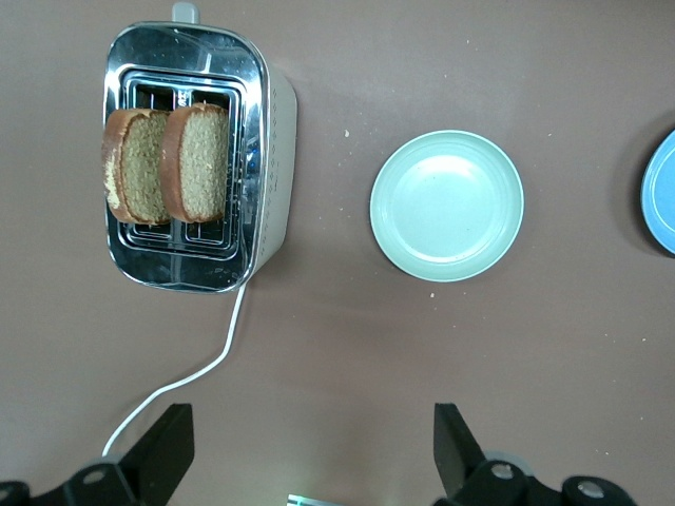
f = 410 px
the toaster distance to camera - 16 in
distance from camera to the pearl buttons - Pearl buttons not visible
